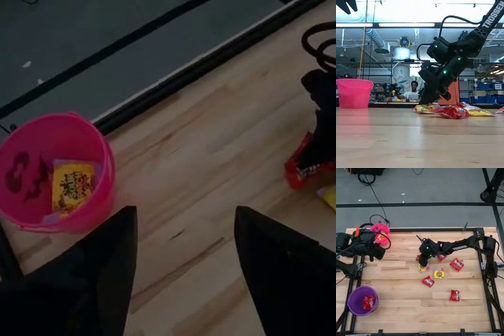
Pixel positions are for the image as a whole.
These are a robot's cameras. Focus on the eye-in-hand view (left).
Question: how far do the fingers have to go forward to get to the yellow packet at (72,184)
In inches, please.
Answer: About 11.7 in along the axis.

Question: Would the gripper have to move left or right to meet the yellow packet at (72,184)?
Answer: Should be left.

